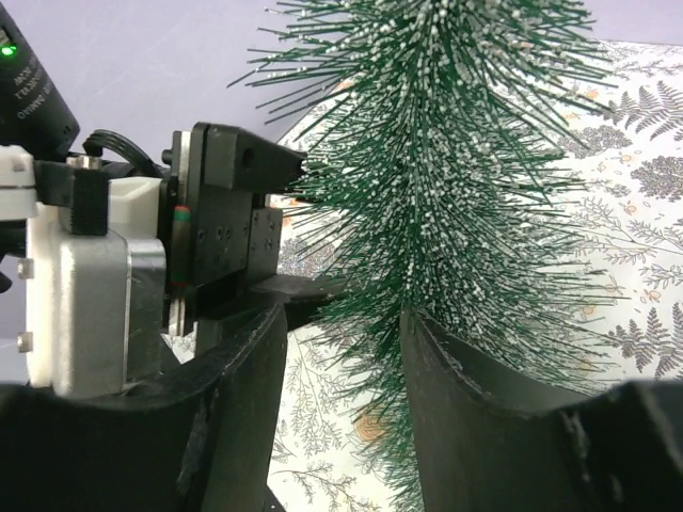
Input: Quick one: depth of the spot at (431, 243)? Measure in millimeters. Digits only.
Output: 153
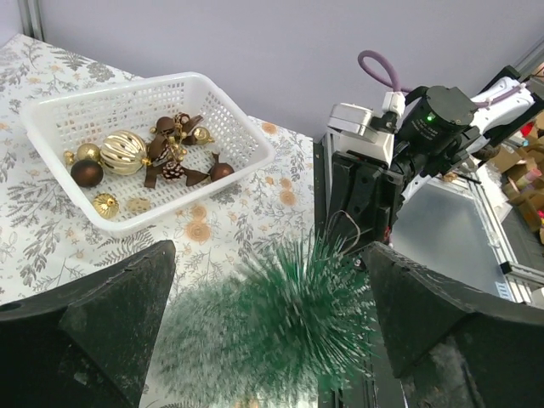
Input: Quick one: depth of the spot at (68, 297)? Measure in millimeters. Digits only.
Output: 82
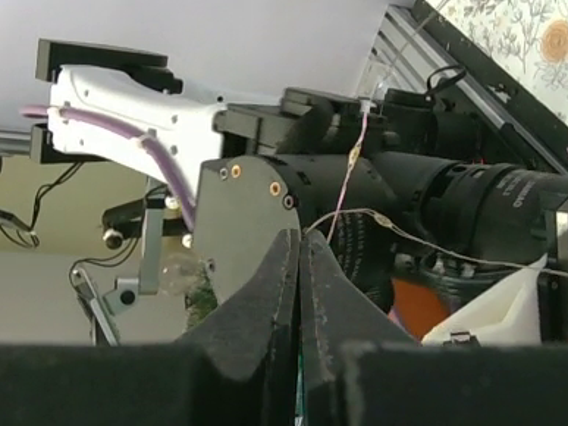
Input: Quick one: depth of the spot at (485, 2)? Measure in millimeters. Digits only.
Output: 625
